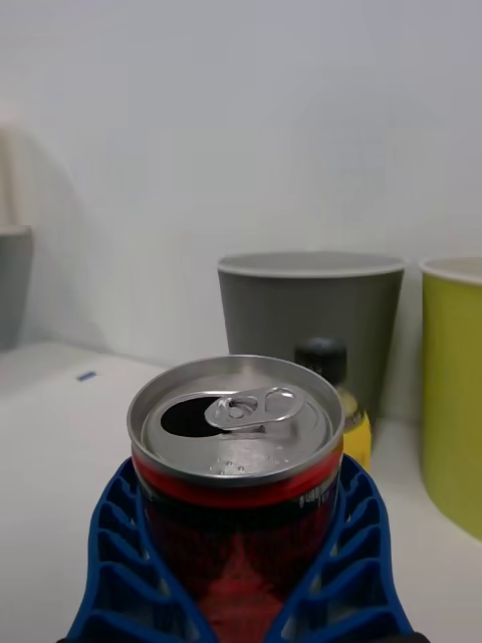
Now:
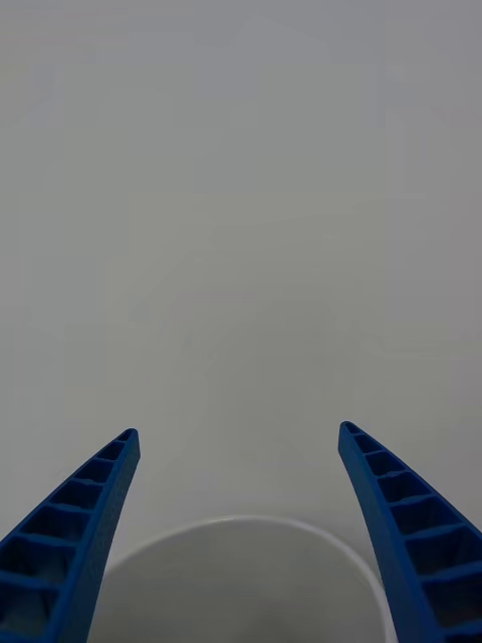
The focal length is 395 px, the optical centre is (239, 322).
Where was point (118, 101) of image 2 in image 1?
out of view
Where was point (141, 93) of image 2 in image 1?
out of view
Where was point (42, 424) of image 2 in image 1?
[167, 190]
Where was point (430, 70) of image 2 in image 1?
out of view
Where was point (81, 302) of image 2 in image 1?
[211, 96]
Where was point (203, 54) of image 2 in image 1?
out of view
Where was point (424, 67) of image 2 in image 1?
out of view
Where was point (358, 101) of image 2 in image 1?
out of view
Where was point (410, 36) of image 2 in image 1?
out of view
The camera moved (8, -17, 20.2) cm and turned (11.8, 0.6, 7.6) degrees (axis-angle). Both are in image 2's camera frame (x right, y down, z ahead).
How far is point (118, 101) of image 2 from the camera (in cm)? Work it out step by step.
Same point in image 1: out of view, so can't triangulate
Depth by eye: about 37.2 cm
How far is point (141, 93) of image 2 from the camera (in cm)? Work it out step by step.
Same point in image 1: out of view, so can't triangulate
Depth by eye: about 36.7 cm
